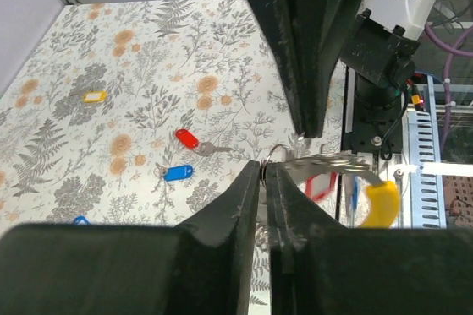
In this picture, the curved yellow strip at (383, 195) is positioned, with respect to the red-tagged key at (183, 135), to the right.
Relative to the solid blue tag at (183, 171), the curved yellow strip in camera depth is closer.
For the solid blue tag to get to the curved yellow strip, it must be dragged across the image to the right.
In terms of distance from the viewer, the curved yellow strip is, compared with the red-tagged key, closer.
